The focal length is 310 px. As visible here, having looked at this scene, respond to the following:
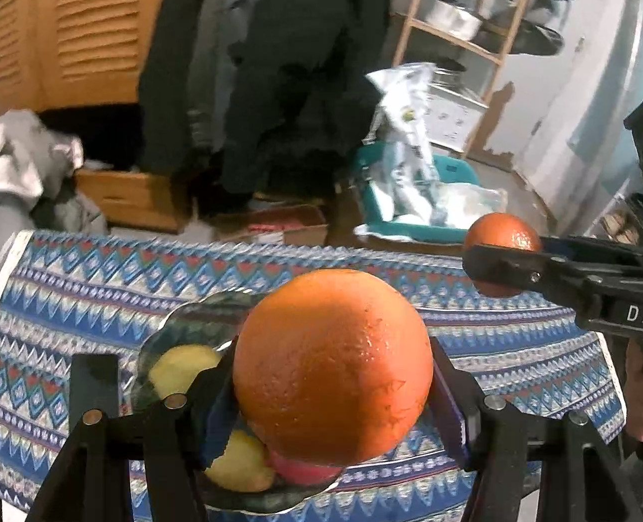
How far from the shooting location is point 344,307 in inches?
3.23

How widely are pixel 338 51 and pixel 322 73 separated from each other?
2.48 inches

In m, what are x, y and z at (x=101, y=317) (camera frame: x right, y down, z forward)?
(-0.281, 0.071, 0.314)

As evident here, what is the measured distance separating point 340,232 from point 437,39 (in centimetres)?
75.1

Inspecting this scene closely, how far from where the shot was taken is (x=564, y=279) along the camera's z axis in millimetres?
100

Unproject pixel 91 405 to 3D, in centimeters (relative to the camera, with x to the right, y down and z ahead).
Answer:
(-26.5, 16.3, 24.8)

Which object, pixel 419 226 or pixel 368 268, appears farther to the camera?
pixel 419 226

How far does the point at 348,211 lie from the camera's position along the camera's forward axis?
0.683 metres

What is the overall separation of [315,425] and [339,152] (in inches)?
23.91

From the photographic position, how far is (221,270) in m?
0.392

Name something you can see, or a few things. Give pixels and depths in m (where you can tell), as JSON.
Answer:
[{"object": "patterned cloth", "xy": [60, 304]}, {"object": "lemon", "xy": [180, 369], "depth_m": 0.262}, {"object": "bowl", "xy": [170, 329], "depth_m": 0.303}, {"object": "red fruit", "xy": [303, 471], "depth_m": 0.211}, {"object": "patterned tablecloth", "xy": [511, 349], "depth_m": 0.428}]

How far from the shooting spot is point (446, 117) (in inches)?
27.83

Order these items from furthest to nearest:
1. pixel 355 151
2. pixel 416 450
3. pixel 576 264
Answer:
pixel 355 151 > pixel 416 450 > pixel 576 264

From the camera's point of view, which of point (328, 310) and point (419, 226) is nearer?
point (328, 310)

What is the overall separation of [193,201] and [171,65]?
0.493 metres

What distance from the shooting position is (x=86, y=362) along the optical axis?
27.6 cm

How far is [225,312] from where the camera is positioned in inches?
13.54

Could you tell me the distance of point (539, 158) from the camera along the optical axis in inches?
59.80
